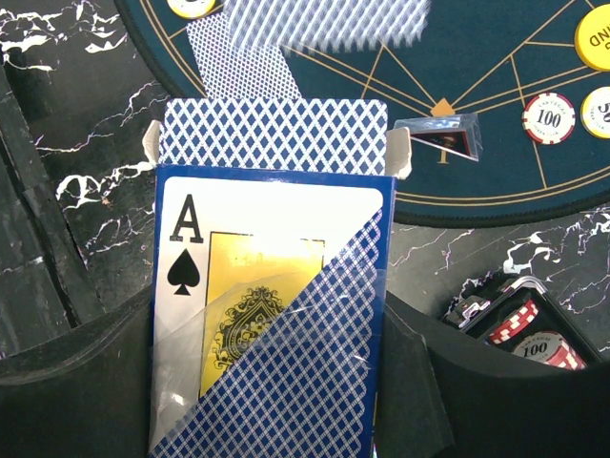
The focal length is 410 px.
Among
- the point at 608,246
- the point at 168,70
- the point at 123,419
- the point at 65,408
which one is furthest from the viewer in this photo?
the point at 608,246

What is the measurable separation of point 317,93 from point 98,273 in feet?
0.745

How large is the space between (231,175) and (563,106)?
329 millimetres

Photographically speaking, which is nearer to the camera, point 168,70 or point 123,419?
point 123,419

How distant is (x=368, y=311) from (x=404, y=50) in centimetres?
28.5

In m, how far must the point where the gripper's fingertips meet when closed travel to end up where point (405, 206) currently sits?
0.210

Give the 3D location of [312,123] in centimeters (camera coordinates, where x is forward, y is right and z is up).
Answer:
(11.4, 0.2, 2.9)

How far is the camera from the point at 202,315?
11.0 centimetres

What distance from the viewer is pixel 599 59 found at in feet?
1.121

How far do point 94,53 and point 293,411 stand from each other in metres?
0.333

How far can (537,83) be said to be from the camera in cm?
34.0

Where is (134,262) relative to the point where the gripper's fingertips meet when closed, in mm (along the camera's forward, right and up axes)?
(175, -123, -7)

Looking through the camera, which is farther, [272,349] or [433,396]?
[272,349]

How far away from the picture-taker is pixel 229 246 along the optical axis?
0.364ft

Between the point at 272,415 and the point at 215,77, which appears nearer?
the point at 272,415

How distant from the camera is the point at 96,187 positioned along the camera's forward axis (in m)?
0.322

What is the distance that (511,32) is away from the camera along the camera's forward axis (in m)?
0.340

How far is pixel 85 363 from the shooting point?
72mm

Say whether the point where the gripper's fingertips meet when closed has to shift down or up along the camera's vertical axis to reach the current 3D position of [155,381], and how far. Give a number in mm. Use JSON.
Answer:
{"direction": "down", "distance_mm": 22}

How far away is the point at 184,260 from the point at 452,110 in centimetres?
28.8

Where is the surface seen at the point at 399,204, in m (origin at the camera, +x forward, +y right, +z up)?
(0.332, 0.073, 0.019)

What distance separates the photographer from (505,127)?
339 mm

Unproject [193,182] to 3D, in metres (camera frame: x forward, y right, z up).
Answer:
(0.112, -0.031, 0.013)

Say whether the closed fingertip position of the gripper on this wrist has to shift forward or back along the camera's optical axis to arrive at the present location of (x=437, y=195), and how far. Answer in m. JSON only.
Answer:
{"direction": "forward", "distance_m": 0.186}

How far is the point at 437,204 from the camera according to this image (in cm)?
33.5

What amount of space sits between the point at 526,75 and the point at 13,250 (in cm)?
43.7

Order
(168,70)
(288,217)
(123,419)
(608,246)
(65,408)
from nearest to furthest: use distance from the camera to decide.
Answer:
1. (65,408)
2. (123,419)
3. (288,217)
4. (168,70)
5. (608,246)
